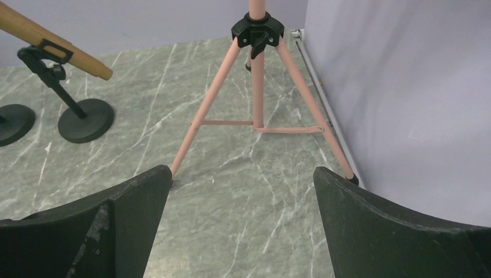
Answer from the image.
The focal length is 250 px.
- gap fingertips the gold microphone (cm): 44.4
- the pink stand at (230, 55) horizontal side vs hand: left
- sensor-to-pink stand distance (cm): 31.4
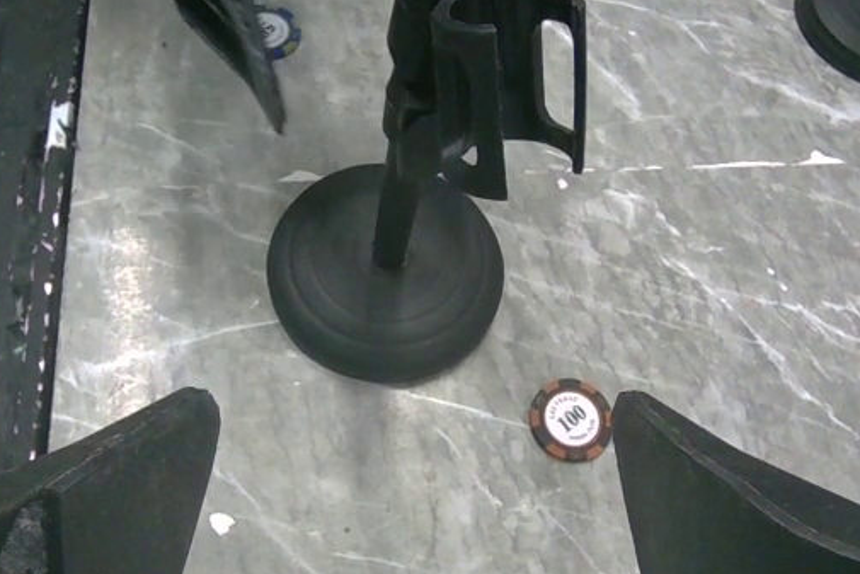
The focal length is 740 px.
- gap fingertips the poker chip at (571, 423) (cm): 21.0
